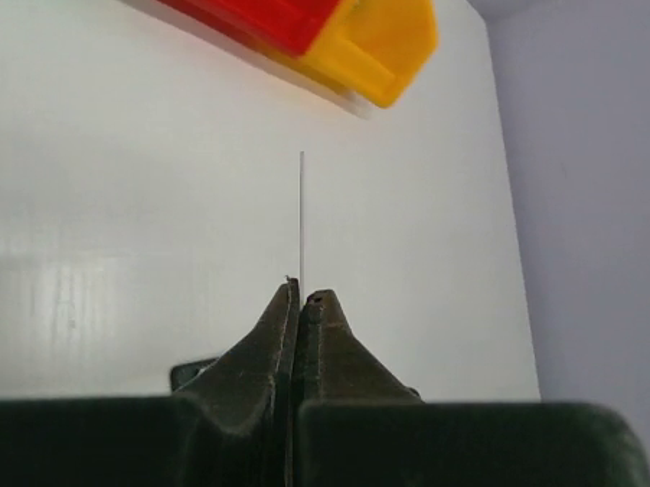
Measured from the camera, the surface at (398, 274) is 494 mm away.
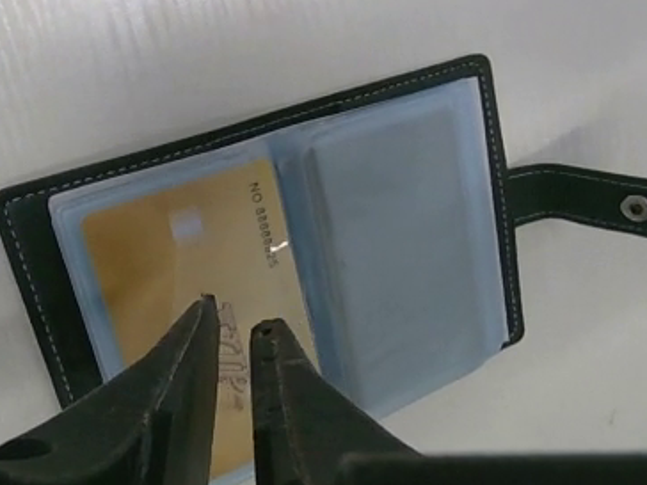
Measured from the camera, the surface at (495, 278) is 243 mm away.
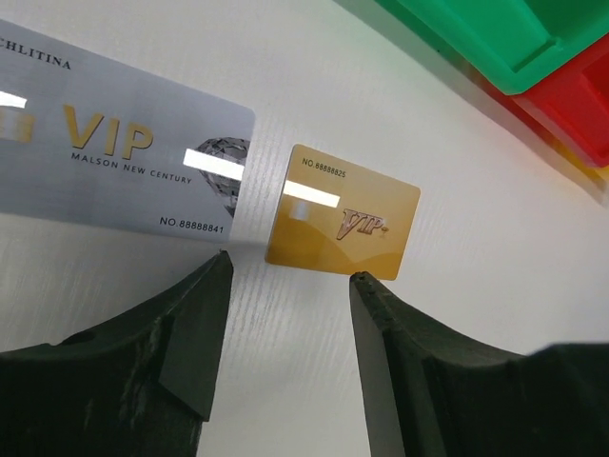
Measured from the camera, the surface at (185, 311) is 99 mm away.
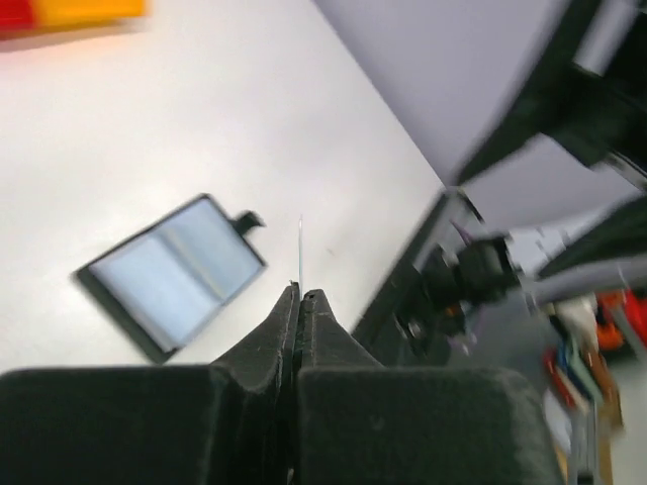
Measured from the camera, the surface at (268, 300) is 428 mm away.
